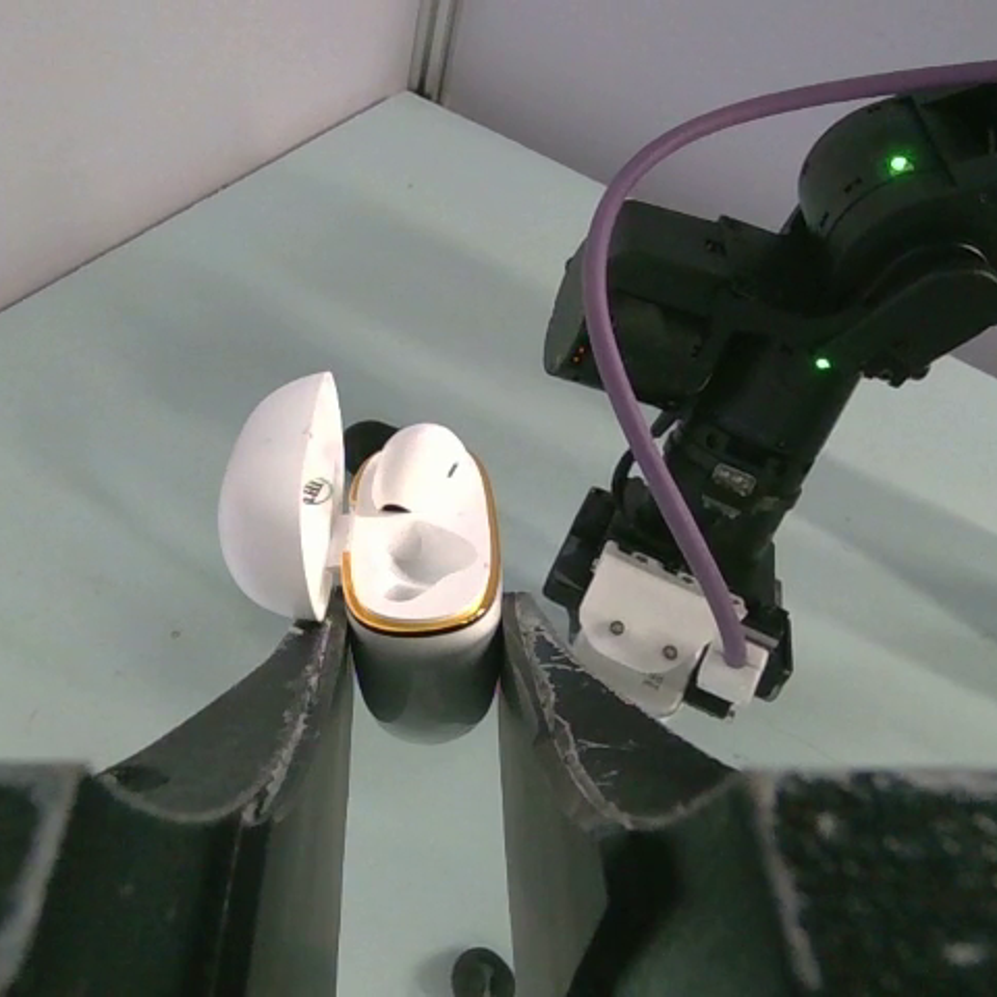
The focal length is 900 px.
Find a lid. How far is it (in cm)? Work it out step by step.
Location: (287, 466)
Opposite edges: (221, 486), (338, 499)
Size in pixels = sqrt((338 - 221)**2 + (499 - 486)**2) = 118 px
Physical size ~ 1.7 cm
Depth = focal length * physical size / size in pixels = 900 * 1.7 / 118 = 13.0 cm
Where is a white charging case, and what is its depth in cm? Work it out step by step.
Location: (391, 539)
Opposite edges: (249, 418), (487, 644)
Size in pixels = sqrt((487 - 249)**2 + (644 - 418)**2) = 328 px
Physical size ~ 4.9 cm
Depth = focal length * physical size / size in pixels = 900 * 4.9 / 328 = 13.4 cm
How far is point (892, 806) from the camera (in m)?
0.033
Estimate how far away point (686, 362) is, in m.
0.336
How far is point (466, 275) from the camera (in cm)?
69.1
